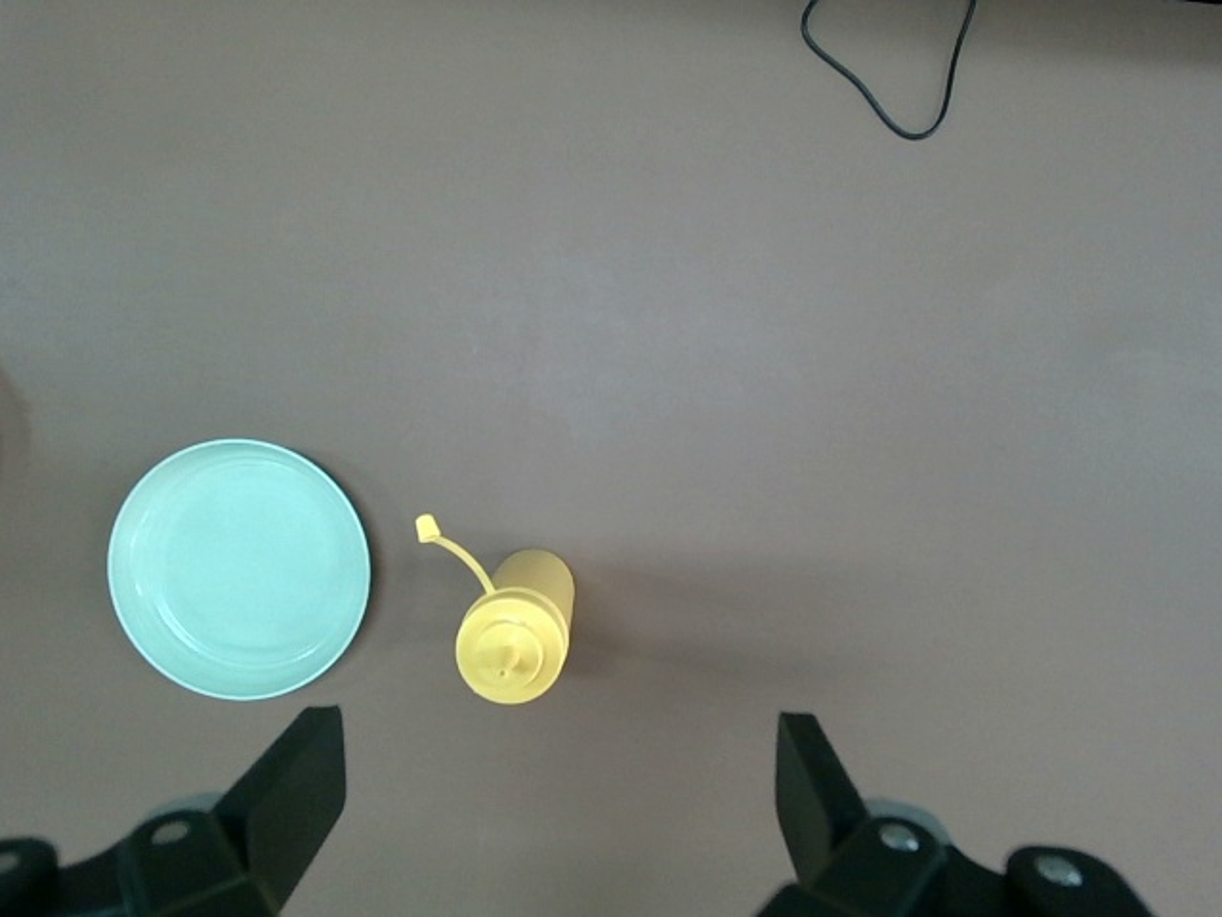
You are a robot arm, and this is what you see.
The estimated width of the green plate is 19.6 cm.
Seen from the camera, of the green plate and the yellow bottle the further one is the green plate.
